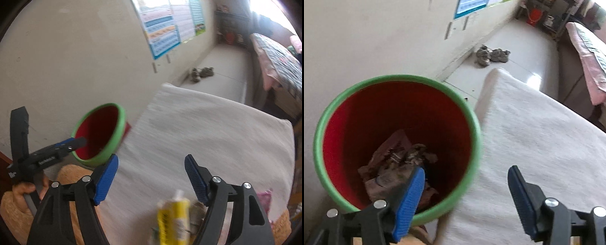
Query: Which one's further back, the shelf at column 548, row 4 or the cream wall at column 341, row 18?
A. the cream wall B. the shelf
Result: B
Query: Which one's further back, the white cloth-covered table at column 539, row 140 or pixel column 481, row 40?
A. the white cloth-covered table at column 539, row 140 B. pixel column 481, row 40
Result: B
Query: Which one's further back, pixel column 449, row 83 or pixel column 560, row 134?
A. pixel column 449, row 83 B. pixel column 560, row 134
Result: A
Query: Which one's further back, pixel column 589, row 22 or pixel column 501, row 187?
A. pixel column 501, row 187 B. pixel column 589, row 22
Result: B
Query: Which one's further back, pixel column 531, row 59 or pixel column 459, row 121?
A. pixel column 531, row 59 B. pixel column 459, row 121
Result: A
